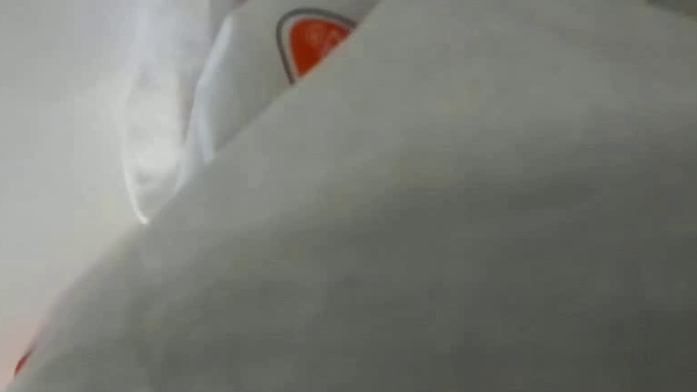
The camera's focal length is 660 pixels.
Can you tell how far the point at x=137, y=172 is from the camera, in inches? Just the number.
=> 7.9
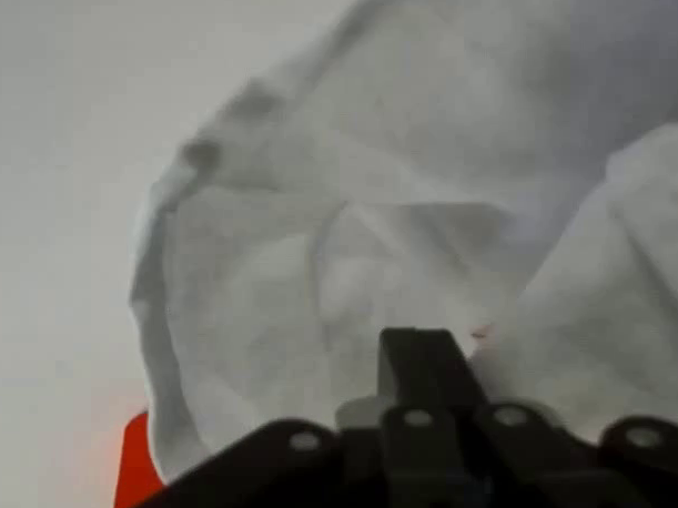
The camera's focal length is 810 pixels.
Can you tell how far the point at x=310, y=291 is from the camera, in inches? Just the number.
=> 7.4
